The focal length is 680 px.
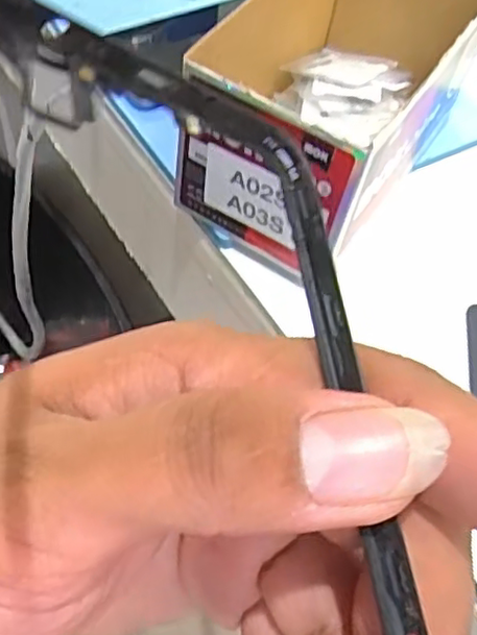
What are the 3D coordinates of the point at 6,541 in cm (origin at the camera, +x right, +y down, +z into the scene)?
(-3.7, 3.6, 10.7)

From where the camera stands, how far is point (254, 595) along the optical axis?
0.147m

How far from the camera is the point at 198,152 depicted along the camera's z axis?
0.332 meters

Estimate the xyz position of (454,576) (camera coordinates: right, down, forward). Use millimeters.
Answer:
(36, 43, 118)

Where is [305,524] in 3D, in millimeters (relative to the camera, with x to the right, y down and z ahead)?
(10, 32, 106)

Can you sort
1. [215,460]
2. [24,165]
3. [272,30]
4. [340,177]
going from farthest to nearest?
[24,165], [272,30], [340,177], [215,460]

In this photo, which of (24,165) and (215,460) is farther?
(24,165)

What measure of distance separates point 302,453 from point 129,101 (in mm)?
348

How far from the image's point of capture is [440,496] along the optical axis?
0.369 feet

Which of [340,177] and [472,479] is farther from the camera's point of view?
[340,177]

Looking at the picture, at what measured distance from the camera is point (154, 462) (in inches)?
4.12

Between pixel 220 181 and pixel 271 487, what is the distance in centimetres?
25.4

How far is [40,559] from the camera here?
0.353ft

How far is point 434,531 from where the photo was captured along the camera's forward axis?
0.394ft

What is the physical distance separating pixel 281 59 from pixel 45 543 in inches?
14.25

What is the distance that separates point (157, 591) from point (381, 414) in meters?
0.083

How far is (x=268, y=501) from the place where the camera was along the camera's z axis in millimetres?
104

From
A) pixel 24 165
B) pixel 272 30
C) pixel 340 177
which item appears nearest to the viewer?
pixel 340 177

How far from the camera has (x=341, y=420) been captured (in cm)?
11.1

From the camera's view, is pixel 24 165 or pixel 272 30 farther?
pixel 24 165

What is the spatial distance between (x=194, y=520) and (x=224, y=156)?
0.245 metres

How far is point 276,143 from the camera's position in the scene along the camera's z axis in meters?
0.130
